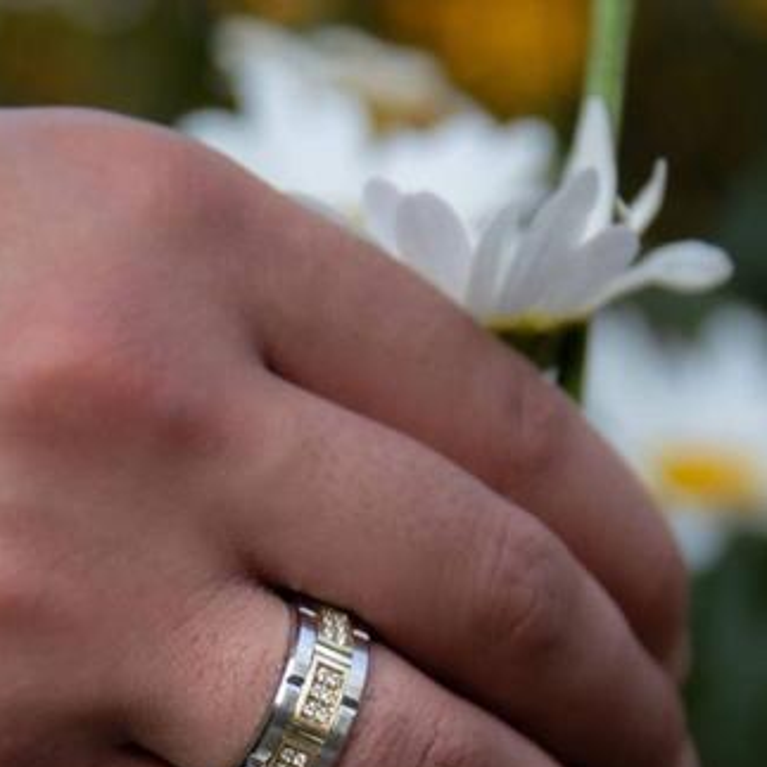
How far away from the viewer does the ring at <302, 720> sit? [centimeters] Digits only.
Answer:
33.6
What distance is pixel <53, 625> from the camera at? [centimeters] Digits only.
Answer:
32.7
Give me the direct distance from the daisy petal at <549, 241> to the ring at <302, 720>. [centimeters] Digits only.
Answer:
5.4
Check the photo: how much farther is the white blurred flower at <343, 134> than the daisy petal at <549, 241>? [centimeters] Digits only.
Answer:
12.1
What's the range from the camera to pixel <39, 333>? [centimeters] Digits only.
Answer:
32.6
At what distance from the camera does pixel <136, 340> appear? [centimeters] Digits only.
Answer:
32.6
What's the depth to pixel <535, 658>? [centimeters] Digits only.
Answer:
34.9
Straight-line distance, the white blurred flower at <343, 134> to pixel <136, 340>? [centimeters] Digits only.
Answer:
15.1
